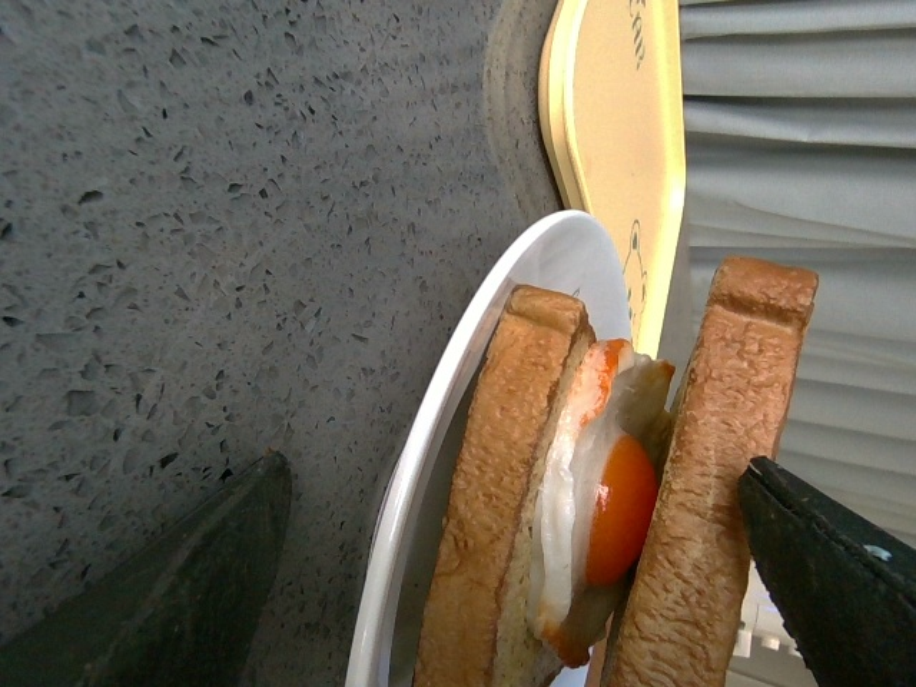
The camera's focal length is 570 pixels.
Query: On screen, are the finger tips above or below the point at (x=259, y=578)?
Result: above
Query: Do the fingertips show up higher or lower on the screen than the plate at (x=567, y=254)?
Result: lower
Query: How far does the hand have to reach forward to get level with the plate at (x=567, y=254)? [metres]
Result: 0.065m
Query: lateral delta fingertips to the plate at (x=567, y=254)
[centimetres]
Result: 2.0cm to the right
